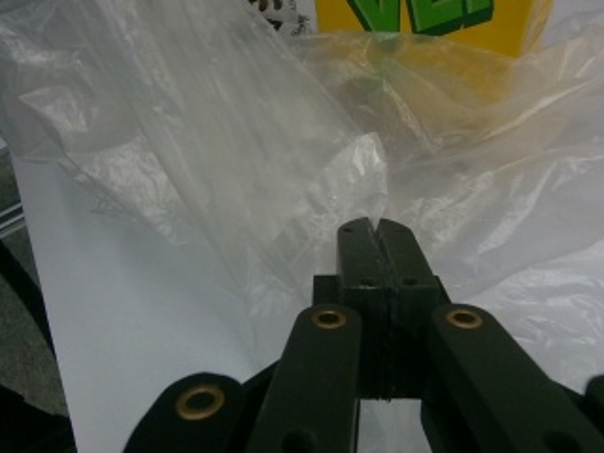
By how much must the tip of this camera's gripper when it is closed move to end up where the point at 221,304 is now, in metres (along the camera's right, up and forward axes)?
(-0.041, -0.017, 0.011)

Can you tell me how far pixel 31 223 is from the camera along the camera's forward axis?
0.552ft

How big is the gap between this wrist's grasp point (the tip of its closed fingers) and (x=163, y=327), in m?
0.067

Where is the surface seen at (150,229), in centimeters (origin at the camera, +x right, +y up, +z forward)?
(-5.2, -0.1, 14.6)

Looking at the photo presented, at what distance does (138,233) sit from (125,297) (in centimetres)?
2.4

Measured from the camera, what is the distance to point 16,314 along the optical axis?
3.118 feet

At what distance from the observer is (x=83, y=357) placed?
0.130m

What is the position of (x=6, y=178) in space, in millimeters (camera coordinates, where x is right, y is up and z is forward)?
(-791, 130, 1165)

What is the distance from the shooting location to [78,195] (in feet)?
0.558

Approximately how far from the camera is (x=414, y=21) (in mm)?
112

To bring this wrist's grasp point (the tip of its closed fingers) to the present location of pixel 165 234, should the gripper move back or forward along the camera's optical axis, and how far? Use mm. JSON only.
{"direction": "forward", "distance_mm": 26}

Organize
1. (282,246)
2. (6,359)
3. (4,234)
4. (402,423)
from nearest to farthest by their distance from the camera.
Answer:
(402,423) → (282,246) → (6,359) → (4,234)

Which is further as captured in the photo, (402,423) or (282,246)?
(282,246)

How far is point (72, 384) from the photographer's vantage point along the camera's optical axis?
0.415ft

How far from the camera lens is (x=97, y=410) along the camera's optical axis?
119 millimetres

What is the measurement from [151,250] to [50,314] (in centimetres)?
3.9

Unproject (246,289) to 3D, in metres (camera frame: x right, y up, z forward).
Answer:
(-0.016, -0.018, 0.120)

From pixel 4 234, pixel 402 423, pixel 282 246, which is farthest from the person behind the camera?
pixel 4 234

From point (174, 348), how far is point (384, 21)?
11.4 centimetres

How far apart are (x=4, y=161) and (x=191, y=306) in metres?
1.352

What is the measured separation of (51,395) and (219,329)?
2.947ft

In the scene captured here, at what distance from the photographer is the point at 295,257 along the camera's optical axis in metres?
0.116

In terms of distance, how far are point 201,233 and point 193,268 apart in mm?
12

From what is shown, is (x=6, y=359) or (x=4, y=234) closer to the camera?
(x=6, y=359)

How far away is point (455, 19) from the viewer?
0.104 m
